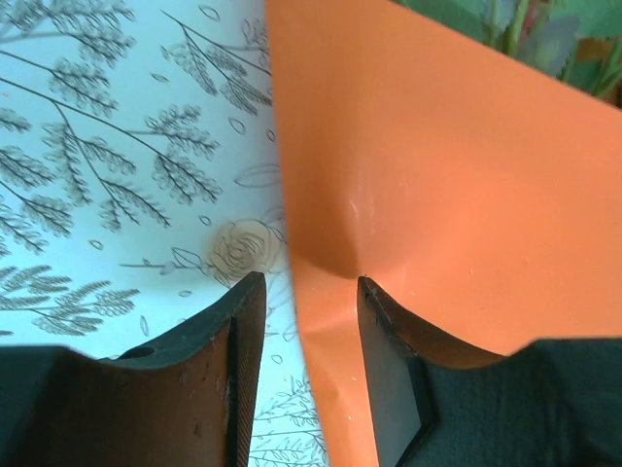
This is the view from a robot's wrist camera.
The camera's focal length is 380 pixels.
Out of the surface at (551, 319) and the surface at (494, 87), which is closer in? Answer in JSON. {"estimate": "surface at (494, 87)"}
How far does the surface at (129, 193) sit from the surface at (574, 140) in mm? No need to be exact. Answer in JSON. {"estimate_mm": 204}
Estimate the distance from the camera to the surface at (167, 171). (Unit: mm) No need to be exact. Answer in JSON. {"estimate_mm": 134}
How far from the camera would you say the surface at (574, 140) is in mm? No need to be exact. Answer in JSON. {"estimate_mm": 186}
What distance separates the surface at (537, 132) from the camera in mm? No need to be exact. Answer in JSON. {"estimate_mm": 178}
